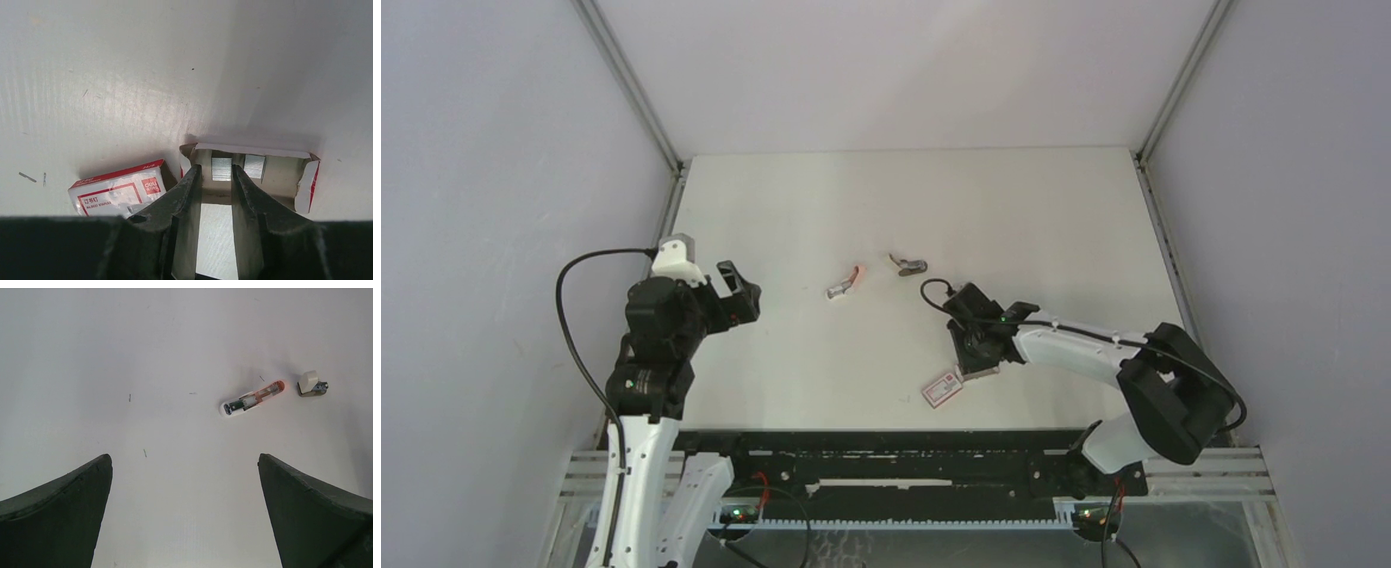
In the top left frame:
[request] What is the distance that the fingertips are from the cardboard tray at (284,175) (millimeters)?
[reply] 40mm
